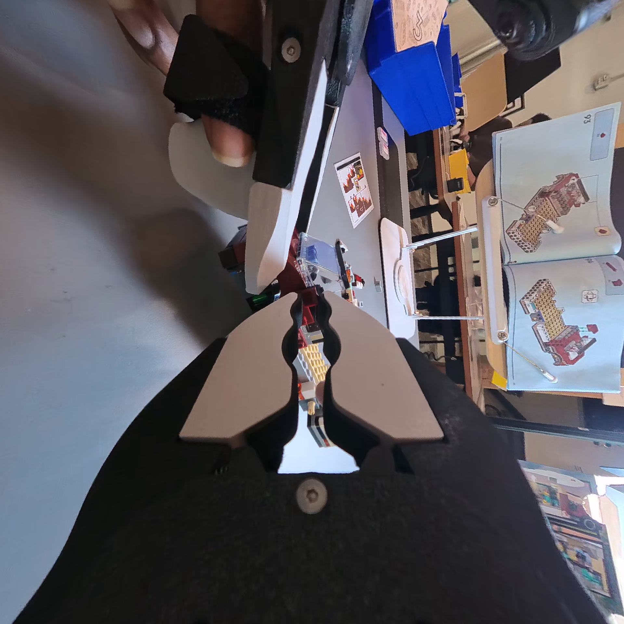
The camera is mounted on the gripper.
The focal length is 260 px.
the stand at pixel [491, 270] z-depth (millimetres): 374
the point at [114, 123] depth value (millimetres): 136
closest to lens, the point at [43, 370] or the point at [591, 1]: point at [591, 1]
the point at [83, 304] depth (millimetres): 121
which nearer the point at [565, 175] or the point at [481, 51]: point at [565, 175]
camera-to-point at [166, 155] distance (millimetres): 157
